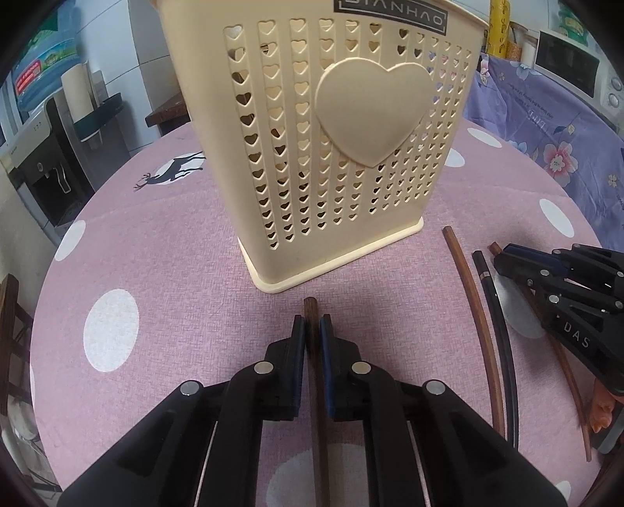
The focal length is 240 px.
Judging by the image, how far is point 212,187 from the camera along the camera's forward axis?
0.691 ft

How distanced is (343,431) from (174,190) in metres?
0.254

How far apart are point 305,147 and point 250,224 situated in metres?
0.039

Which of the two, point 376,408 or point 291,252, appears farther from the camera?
point 291,252

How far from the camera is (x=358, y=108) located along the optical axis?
7.1 cm

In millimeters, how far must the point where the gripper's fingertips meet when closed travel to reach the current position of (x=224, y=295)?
58

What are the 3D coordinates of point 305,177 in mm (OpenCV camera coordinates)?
(-3, -33, 90)

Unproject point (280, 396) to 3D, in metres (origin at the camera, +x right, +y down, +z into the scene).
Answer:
(-0.010, 0.043, 0.067)

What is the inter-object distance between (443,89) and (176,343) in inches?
7.73

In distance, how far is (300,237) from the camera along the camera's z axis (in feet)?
0.388

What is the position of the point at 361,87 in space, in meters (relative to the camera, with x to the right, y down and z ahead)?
(0.017, -0.059, 0.064)

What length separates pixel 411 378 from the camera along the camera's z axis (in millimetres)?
108

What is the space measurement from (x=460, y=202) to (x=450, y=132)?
4.28 inches

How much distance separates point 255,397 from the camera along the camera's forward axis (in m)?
0.063

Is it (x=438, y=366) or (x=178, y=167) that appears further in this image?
(x=178, y=167)

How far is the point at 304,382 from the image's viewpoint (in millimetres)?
111

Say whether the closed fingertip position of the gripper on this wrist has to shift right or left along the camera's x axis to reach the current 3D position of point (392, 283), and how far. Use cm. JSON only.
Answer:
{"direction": "right", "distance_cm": 5.0}

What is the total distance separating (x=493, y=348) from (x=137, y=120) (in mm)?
973

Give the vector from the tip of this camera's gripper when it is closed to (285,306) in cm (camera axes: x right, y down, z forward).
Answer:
(-1.6, -0.9, 0.7)

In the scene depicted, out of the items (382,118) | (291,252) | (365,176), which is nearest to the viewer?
(382,118)

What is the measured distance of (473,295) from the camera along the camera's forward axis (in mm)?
129

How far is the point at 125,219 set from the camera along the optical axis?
19.6 cm

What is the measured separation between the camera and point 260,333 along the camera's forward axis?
128 mm

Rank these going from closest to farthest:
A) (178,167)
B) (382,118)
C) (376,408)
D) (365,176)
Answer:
(376,408)
(382,118)
(365,176)
(178,167)

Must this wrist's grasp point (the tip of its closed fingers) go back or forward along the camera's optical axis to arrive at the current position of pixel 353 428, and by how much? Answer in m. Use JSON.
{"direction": "back", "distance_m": 0.035}

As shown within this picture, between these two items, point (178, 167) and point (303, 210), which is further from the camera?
point (178, 167)

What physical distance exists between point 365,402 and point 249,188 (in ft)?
0.271
